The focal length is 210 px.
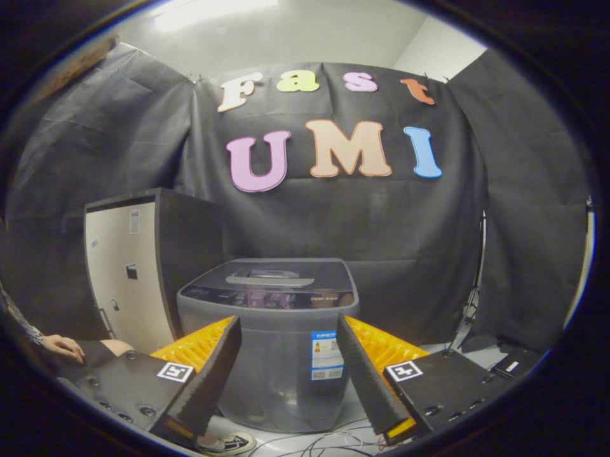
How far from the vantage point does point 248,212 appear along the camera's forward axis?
0.784 meters

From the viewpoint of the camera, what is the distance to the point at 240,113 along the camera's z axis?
79.4cm

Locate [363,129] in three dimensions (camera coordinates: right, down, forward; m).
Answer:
(0.243, -0.467, 0.738)

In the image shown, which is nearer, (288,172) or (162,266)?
(162,266)

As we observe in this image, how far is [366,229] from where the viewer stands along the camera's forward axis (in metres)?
0.744

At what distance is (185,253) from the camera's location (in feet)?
1.376

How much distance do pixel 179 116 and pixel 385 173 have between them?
1037mm

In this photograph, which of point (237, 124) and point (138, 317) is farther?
point (237, 124)

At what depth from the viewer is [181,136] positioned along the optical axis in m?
0.792

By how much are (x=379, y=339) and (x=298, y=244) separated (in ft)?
2.185

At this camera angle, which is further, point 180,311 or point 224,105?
point 224,105

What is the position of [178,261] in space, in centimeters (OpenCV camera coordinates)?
(-27.3, 7.9, 38.8)

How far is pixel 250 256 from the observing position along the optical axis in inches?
31.09

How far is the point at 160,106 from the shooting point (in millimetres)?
650

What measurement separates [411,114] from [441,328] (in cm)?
118.1

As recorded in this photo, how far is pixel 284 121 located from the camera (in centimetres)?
76.8

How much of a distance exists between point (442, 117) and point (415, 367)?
1195mm

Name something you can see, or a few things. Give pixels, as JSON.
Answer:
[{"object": "shoe", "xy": [229, 442]}]
